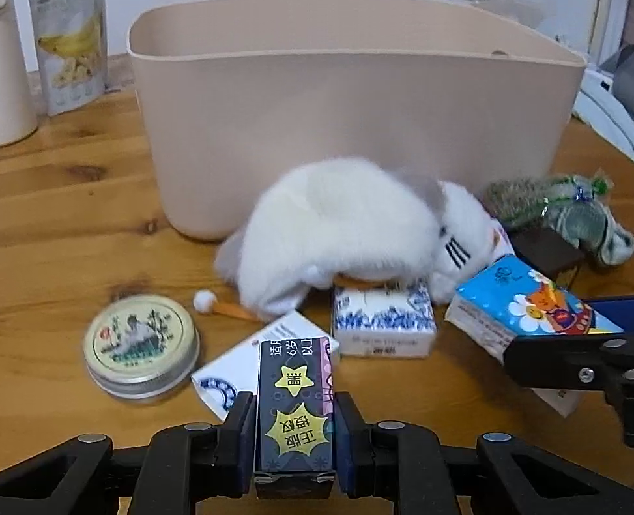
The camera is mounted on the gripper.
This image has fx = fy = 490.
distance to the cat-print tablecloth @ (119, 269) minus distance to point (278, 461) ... not in this picture
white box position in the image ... (231, 363)
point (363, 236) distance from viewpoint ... 0.201 m
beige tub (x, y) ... (355, 101)
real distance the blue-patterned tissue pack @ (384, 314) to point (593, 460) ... 0.124 m
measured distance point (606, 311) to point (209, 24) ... 0.361 m
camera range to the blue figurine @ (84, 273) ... no blue figurine visible
